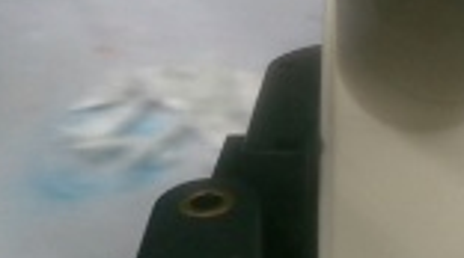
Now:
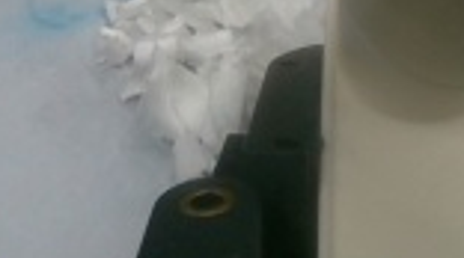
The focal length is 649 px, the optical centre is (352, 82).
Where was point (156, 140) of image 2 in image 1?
out of view
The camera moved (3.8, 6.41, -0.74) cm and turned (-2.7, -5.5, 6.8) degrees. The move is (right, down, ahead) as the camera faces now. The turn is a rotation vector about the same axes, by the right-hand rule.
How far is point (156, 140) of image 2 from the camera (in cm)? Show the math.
In image 1: out of view, so can't triangulate
Depth ~ 22.0 cm
